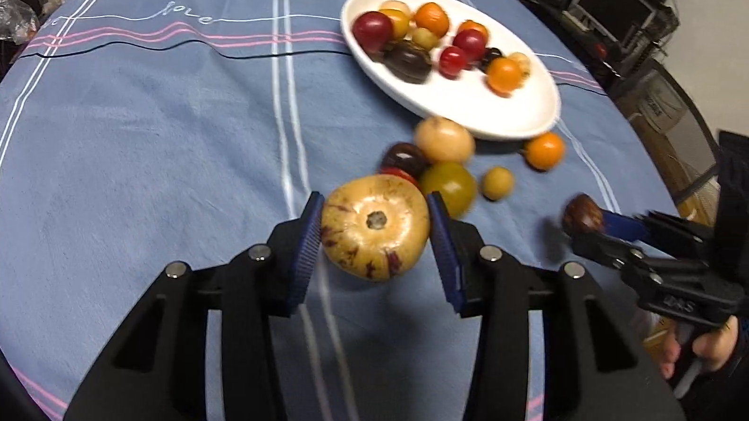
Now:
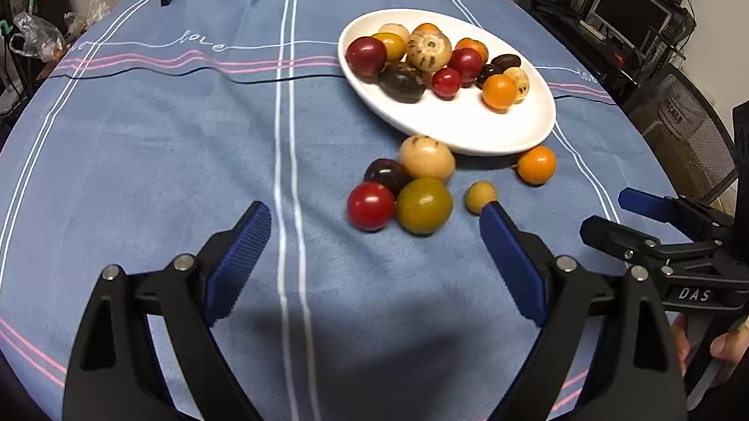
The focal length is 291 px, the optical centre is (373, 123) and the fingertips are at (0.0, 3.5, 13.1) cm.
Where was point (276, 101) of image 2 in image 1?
[274, 78]
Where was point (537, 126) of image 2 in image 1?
[543, 112]
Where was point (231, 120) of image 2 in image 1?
[227, 99]
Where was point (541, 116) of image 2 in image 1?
[545, 102]
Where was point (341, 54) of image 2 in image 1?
[346, 29]
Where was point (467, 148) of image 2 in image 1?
[482, 131]
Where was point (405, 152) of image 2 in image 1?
[424, 136]
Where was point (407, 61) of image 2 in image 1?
[412, 40]
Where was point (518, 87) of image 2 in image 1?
[521, 72]
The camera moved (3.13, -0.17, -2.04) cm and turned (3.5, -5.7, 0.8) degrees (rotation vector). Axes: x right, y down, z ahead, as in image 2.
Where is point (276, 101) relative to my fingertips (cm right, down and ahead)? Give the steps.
Same point in image 1: (274, 78)
Lens distortion: small
Without the rotation = (274, 78) rotated by (-3.5, 5.7, -0.8) degrees = (305, 98)
Shift in x = 305 − 276 = 29 px
Pixels from centre = 305 − 373 = -68 px
Depth = (focal length × move right − pixels from centre × move ahead) / shift = (291 × 3.13 − (-68) × (-2.04)) / 29 = (910.83 − 138.72) / 29 = 772.11 / 29 = 26.6 cm
Right of the camera ≈ -9.3 cm
Down from the camera ≈ -2.1 cm
From the fingertips = (right, down, depth) − fingertips = (-9.3, -2.1, 26.6) − (0.0, 3.5, 13.1) = (-9.3, -5.6, 13.5) cm
Is that point where the fingertips would close? no
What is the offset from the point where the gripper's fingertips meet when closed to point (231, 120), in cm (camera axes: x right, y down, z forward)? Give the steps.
Same point in image 1: (227, 99)
Lens distortion: small
Without the rotation = (227, 99) rotated by (-3.5, 5.7, -0.8) degrees = (262, 119)
Shift in x = 262 − 231 = 31 px
Pixels from centre = 262 − 373 = -111 px
Depth = (focal length × move right − pixels from centre × move ahead) / shift = (291 × 3.13 − (-111) × (-2.04)) / 31 = (910.83 − 226.44) / 31 = 684.39 / 31 = 22.1 cm
Right of the camera ≈ -11.8 cm
Down from the camera ≈ -0.3 cm
From the fingertips = (right, down, depth) − fingertips = (-11.8, -0.3, 22.1) − (0.0, 3.5, 13.1) = (-11.8, -3.8, 9.0) cm
Is that point where the fingertips would close? no
